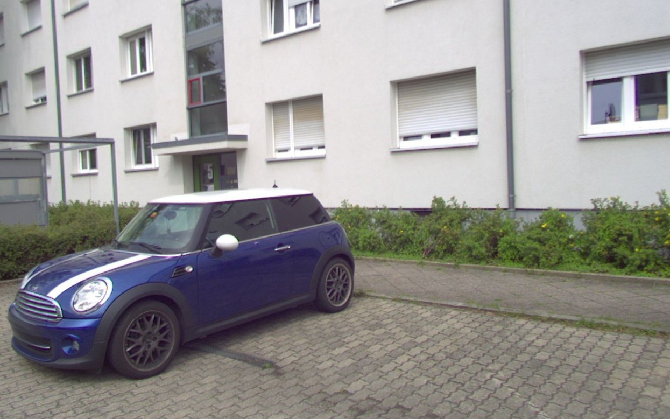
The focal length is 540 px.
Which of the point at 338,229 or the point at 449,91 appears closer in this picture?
the point at 338,229

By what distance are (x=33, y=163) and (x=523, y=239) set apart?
10.2 m

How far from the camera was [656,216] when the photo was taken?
7.66 m

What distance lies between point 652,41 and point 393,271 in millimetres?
5134

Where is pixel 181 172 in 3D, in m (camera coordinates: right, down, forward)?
(-4.31, -1.01, 14.68)

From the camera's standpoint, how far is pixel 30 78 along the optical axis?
66.2 ft

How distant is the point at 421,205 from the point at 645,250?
4.01 metres

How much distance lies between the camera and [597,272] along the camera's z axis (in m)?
7.23

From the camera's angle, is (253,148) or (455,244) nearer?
(455,244)

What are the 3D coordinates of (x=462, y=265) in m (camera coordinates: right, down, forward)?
(1.85, 0.80, 8.17)

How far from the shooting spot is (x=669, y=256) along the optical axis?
7.38 metres

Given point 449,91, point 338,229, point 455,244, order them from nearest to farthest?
point 338,229 < point 455,244 < point 449,91

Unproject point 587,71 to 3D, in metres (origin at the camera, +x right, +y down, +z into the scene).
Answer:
(4.01, -2.16, 9.04)

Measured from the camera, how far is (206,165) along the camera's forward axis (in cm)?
1444

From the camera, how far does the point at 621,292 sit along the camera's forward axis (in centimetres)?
641

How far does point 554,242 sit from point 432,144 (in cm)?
339

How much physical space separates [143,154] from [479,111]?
10.7 meters

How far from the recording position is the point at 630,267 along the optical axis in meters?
7.32

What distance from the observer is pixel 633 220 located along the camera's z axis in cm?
754

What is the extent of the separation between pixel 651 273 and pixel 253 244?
5.02 m

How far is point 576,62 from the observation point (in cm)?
890

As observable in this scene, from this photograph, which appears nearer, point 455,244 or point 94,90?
point 455,244

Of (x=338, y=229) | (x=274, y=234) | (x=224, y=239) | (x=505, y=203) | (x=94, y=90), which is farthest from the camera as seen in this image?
(x=94, y=90)
